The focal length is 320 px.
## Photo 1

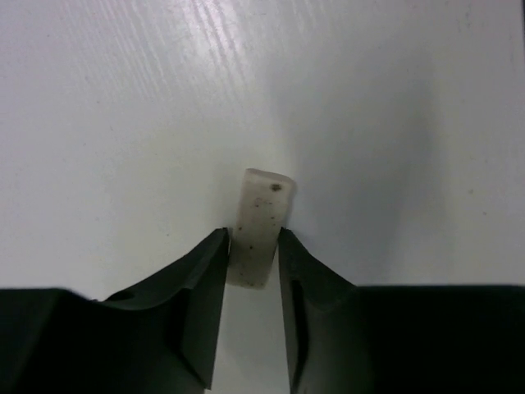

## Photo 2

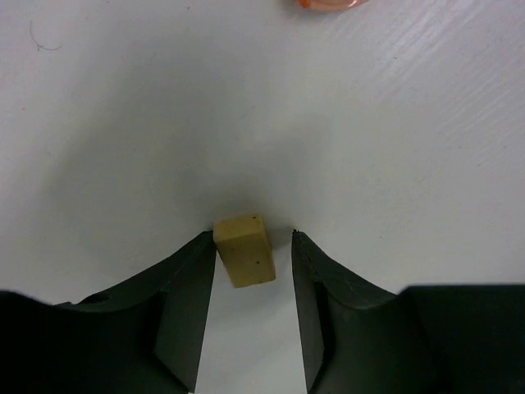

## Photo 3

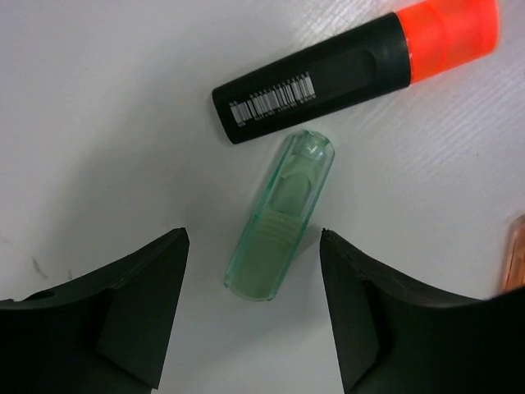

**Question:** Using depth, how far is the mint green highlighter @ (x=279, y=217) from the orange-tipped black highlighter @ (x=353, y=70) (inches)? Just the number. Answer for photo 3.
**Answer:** 2.6

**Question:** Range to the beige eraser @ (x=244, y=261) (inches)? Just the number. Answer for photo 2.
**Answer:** 5.6

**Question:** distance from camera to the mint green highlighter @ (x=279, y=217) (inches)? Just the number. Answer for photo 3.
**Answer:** 5.6

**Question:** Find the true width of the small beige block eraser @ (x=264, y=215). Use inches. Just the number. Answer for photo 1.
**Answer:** 0.7

